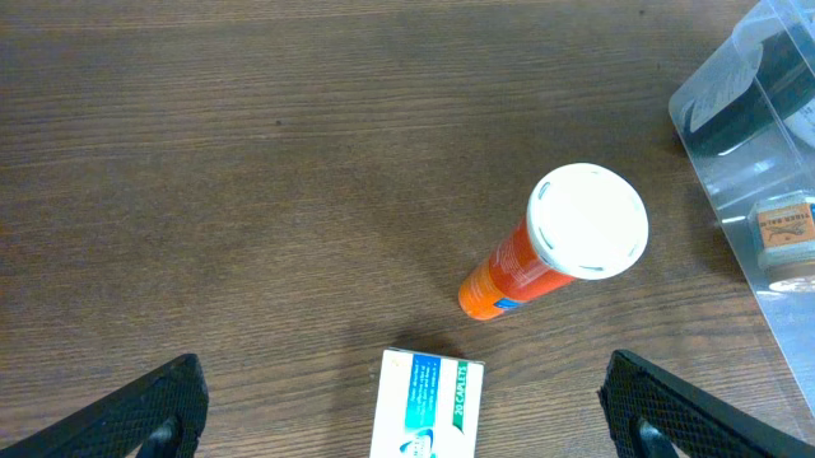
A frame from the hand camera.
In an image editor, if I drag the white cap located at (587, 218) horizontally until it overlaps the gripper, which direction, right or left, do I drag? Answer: left
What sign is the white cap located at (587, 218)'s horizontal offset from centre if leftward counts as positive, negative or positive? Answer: negative
